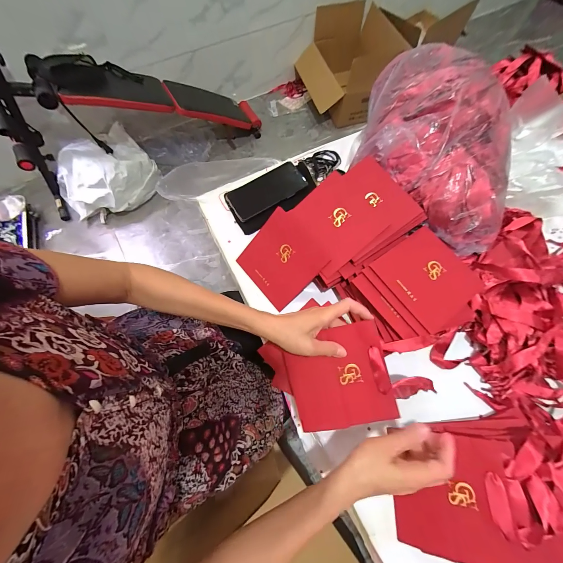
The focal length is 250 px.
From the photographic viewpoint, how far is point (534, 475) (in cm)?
32.0

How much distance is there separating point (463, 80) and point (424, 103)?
5.9 centimetres

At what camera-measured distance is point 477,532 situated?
32.4 cm

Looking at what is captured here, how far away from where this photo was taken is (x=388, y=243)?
43.6 centimetres

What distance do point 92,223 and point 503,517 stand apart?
1919mm

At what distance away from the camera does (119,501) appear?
0.210m

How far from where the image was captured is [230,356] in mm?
542

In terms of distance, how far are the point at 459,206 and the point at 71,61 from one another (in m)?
1.901

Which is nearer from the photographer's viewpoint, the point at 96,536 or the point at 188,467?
the point at 96,536

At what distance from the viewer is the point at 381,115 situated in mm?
489

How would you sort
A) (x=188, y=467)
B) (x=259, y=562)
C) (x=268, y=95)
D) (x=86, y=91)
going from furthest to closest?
(x=268, y=95), (x=86, y=91), (x=188, y=467), (x=259, y=562)

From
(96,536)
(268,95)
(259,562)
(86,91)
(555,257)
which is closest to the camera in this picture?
(96,536)

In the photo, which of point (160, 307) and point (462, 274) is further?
point (462, 274)

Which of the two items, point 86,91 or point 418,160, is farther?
point 86,91

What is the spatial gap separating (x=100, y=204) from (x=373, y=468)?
1.696 metres

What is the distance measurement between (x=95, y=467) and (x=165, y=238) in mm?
1441

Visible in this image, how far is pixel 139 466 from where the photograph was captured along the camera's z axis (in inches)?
9.39

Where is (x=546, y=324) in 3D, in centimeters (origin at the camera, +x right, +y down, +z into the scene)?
(43.4, 7.0, 41.6)

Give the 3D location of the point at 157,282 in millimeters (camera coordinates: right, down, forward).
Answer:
(-176, 2, 362)

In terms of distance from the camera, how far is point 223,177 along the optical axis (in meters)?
0.658

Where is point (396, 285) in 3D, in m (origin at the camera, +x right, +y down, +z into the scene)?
(0.186, 0.007, 0.411)

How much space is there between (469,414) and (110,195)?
1.739m

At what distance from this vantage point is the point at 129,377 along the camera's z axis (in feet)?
0.913
